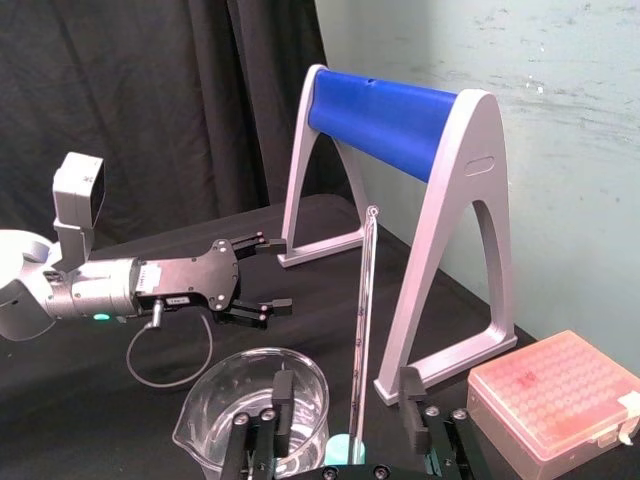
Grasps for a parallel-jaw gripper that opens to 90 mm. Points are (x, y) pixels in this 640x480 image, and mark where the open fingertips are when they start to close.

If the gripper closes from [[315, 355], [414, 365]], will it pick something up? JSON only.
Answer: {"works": true}

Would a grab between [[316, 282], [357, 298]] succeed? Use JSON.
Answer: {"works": false, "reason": "misses"}

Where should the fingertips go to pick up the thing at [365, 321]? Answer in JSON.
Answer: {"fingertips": [[336, 344], [396, 347]]}

